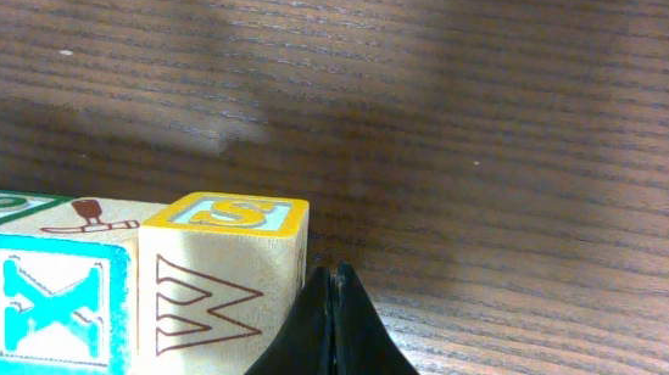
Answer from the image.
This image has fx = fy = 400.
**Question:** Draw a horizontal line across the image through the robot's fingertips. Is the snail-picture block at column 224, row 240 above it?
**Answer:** yes

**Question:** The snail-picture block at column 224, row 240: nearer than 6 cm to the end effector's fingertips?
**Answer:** yes

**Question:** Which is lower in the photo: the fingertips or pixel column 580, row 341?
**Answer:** pixel column 580, row 341

